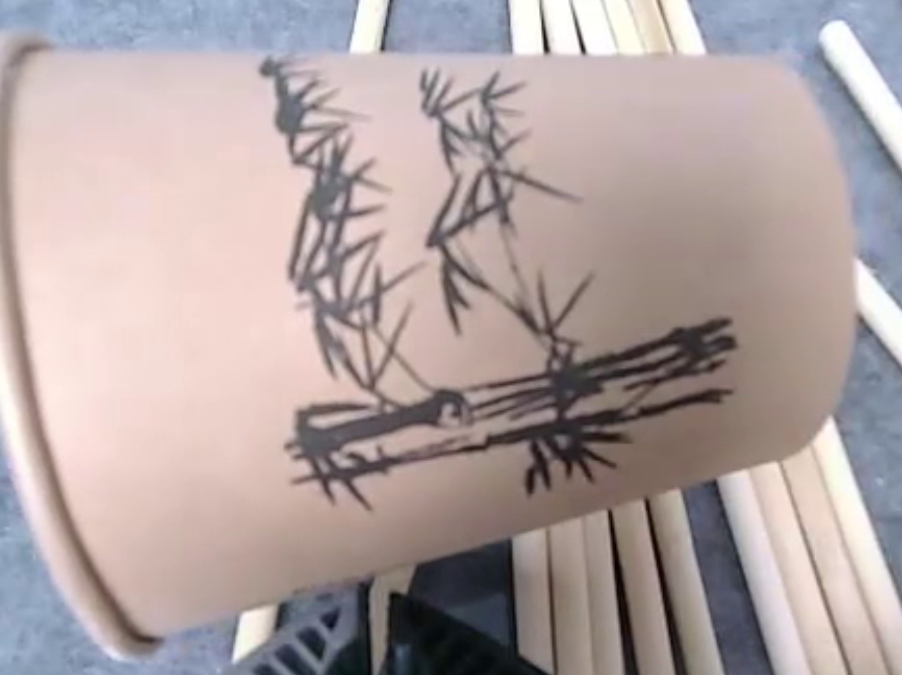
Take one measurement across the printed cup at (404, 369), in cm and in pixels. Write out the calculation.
True span ≈ 5.0 cm
Edge pixels: (399, 565), (414, 55)
Span in pixels = √((414 − 399)² + (565 − 55)²) = 510 px
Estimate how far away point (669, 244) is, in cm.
8.7
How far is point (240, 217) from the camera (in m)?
0.079
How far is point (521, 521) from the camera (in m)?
0.097
